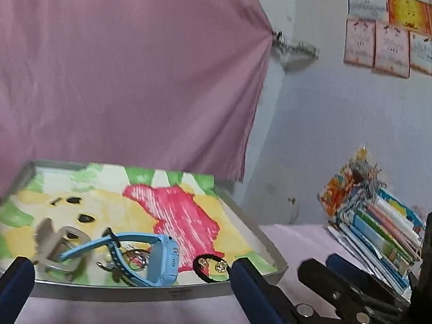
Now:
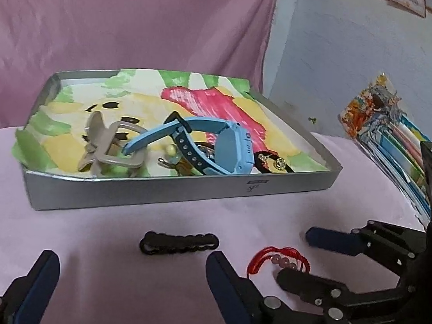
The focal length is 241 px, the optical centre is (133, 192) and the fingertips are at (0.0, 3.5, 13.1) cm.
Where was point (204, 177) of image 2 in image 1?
[125, 288]
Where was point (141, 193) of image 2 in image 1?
[71, 294]
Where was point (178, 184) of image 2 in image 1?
[101, 291]
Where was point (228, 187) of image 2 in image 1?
[150, 295]
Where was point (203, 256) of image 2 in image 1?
out of view
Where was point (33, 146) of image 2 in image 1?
out of view
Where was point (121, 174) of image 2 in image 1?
[58, 275]
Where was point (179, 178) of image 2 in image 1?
[101, 288]
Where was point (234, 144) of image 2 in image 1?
[161, 258]
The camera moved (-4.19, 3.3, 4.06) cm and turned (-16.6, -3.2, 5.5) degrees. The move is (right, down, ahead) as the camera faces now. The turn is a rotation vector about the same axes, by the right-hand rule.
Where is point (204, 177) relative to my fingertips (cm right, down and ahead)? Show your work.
In image 1: (125, 288)
Lens distortion: small
Without the rotation = (125, 288) rotated by (16.6, 3.2, -5.5) degrees = (144, 213)
Parallax in x = 144 - 204 = -60 px
Pixels from centre = 144 - 133 = 11 px
Depth = (focal length * move right - pixels from centre * move ahead) / parallax = (241 * (-4.19) - 11 * 4.06) / (-60) = (-1009.79 - 44.66) / (-60) = -1054.45 / (-60) = 17.6 cm
Right of the camera ≈ 5.4 cm
Down from the camera ≈ -1.1 cm
Offset = (right, down, depth) - fingertips = (5.4, -1.1, 17.6) - (0.0, 3.5, 13.1) = (5.4, -4.6, 4.5) cm
Would closing now pinch that exact spot? no
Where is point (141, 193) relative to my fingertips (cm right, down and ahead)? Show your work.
In image 1: (71, 294)
Lens distortion: too large to triangulate
Depth by eye ≈ 16.9 cm
Right of the camera = (x - centre x) * depth / focal length = (141 - 133) * 16.9 / 241 = 0.6 cm
Down from the camera = (y - centre y) * depth / focal length = (193 - 192) * 16.9 / 241 = 0.1 cm
Offset = (right, down, depth) - fingertips = (0.6, 0.1, 16.9) - (0.0, 3.5, 13.1) = (0.6, -3.4, 3.8) cm
Would closing now pinch that exact spot? no
